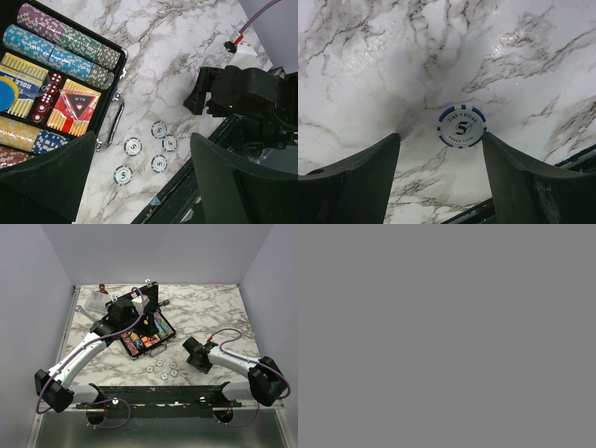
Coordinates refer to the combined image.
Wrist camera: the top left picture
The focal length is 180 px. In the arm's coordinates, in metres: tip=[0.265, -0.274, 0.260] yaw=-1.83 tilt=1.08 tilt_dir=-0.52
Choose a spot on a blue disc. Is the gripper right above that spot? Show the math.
Blue disc: at (6, 93)
Going straight down, the gripper lands at: (95, 139)
Gap right in the picture ≈ -0.145 m
Gap up in the picture ≈ 0.069 m
Picture right, in the arm's axes = (cos(yaw), sin(yaw)) = (cos(-1.83), sin(-1.83)) = (-0.256, -0.967)
Picture up, in the arm's axes = (-sin(yaw), cos(yaw)) = (0.967, -0.256)
Move = gap right × picture right + gap up × picture up = -0.145 × (-0.256, -0.967) + 0.069 × (0.967, -0.256) = (0.104, 0.123) m
New position = tip + move = (0.265, -0.274) + (0.104, 0.123) = (0.369, -0.151) m
Distance to move = √(0.104² + 0.123²) = 0.161 m
Lined up (within 0.02 m)? 0.161 ≥ 0.02, so no
